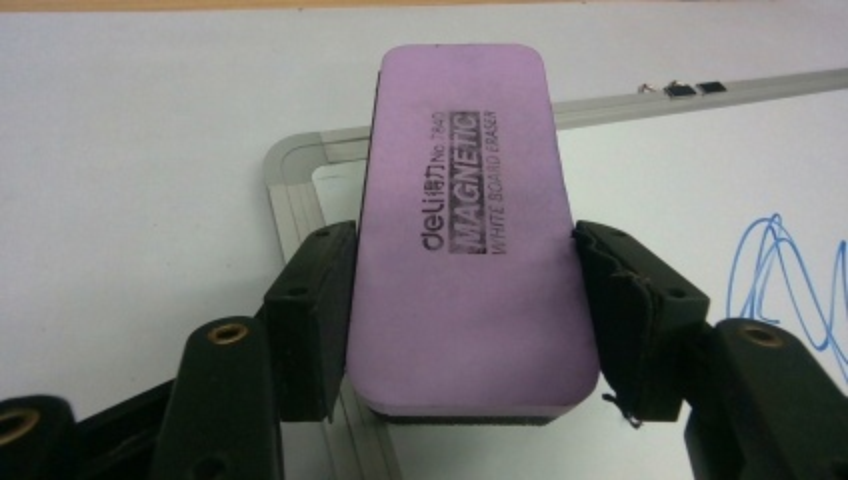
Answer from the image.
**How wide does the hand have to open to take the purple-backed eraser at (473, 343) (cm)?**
4.4 centimeters

